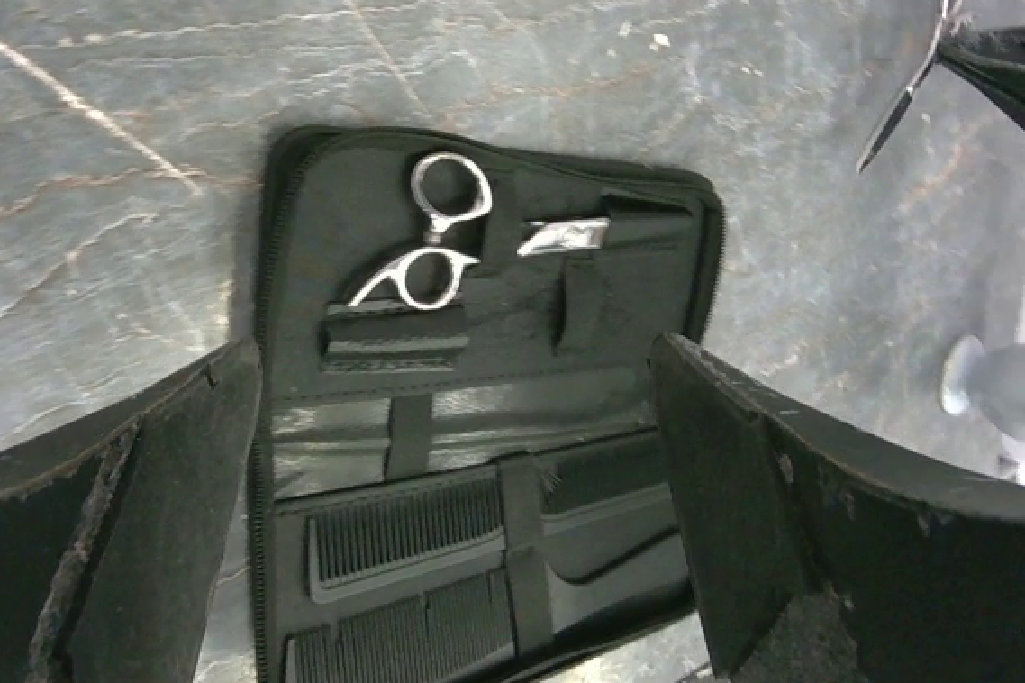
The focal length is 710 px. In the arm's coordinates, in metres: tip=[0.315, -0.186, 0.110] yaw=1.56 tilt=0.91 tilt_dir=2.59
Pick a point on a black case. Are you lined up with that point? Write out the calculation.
Black case: at (465, 523)
Going straight down, the gripper lands at: (294, 290)
Gap right in the image ≈ 0.062 m
Gap up in the image ≈ -0.096 m
Image right, in the arm's axes = (cos(yaw), sin(yaw)) = (cos(1.56), sin(1.56)) = (0.011, 1.000)
Image up, in the arm's axes = (-sin(yaw), cos(yaw)) = (-1.000, 0.011)
Move = gap right · image right + gap up · image up = 0.062 · (0.011, 1.000) + (-0.096) · (-1.000, 0.011) = (0.097, 0.061) m
Goal = tip + move = (0.315, -0.186) + (0.097, 0.061) = (0.412, -0.125) m
Length of the move = √(0.097² + 0.061²) = 0.115 m
Lined up (within 0.02 m)? 0.115 ≥ 0.02, so no
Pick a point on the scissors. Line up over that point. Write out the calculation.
Scissors: at (579, 235)
Going straight down, the gripper lands at: (294, 290)
Gap right in the image ≈ 0.116 m
Gap up in the image ≈ 0.012 m
Image right, in the arm's axes = (cos(yaw), sin(yaw)) = (cos(1.56), sin(1.56)) = (0.011, 1.000)
Image up, in the arm's axes = (-sin(yaw), cos(yaw)) = (-1.000, 0.011)
Move = gap right · image right + gap up · image up = 0.116 · (0.011, 1.000) + 0.012 · (-1.000, 0.011) = (-0.011, 0.116) m
Goal = tip + move = (0.315, -0.186) + (-0.011, 0.116) = (0.304, -0.070) m
Length of the move = √((-0.011)² + 0.116²) = 0.117 m
Lined up before moving (within 0.02 m)? 0.117 ≥ 0.02, so no
